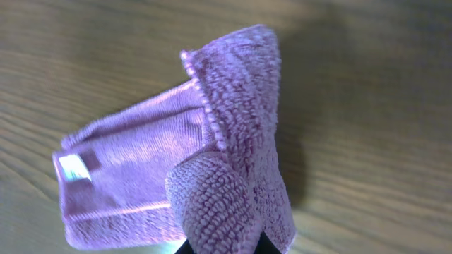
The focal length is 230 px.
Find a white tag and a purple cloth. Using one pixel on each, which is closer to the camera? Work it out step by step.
White tag: at (75, 171), depth: about 21.0 cm
Purple cloth: at (188, 142), depth: about 17.7 cm
Comparison: 17.7 < 21.0
Closer to the camera: purple cloth
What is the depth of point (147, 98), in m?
0.203
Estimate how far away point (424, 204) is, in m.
0.150
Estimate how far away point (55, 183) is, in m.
0.227
